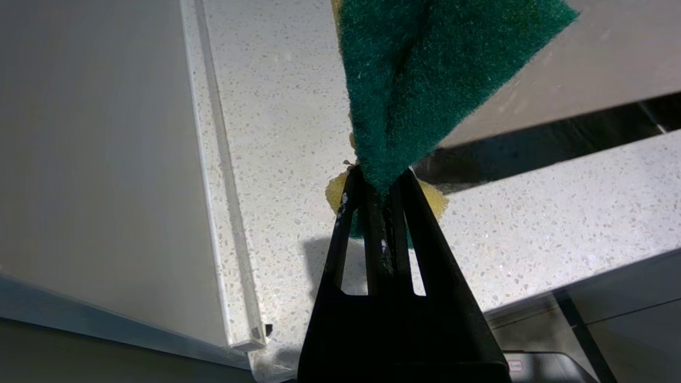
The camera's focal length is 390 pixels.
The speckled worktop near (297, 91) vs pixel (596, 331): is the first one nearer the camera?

yes

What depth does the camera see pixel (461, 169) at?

34.6 centimetres

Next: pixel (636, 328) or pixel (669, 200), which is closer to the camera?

pixel (669, 200)

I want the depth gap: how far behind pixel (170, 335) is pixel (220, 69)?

25.0 centimetres

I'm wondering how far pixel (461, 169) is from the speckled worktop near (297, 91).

18.0 centimetres

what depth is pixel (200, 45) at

37.5 centimetres

